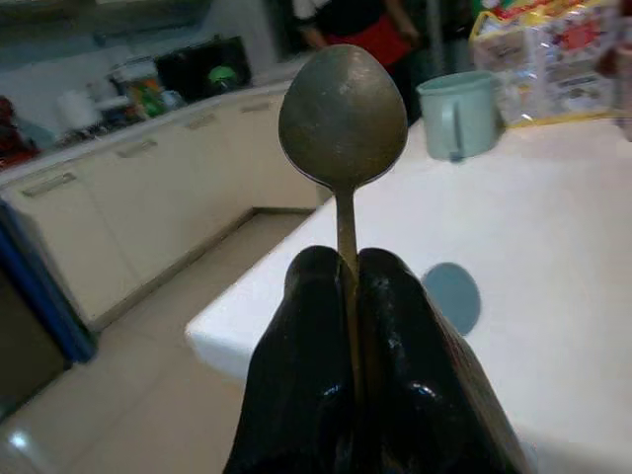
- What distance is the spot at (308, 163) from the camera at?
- 0.124 m.
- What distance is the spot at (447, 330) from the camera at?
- 0.069 m.
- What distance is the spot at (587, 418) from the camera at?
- 0.151 m.
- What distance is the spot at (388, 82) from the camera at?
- 0.129 m.
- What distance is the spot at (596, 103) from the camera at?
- 0.428 m.
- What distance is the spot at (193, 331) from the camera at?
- 0.270 m.
